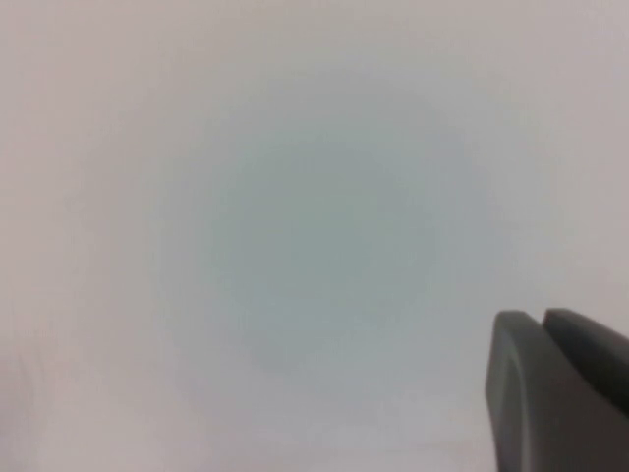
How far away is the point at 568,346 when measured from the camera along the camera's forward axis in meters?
0.100

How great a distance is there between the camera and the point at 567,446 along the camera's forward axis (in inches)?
2.85

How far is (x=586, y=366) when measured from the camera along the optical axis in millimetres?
93

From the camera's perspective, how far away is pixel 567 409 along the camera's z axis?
0.081m

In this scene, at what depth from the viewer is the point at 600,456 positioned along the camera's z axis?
0.070m

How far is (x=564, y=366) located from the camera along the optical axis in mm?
92

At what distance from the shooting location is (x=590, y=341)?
0.098 m

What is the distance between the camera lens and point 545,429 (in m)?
0.077

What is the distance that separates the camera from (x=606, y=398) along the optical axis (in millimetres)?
86
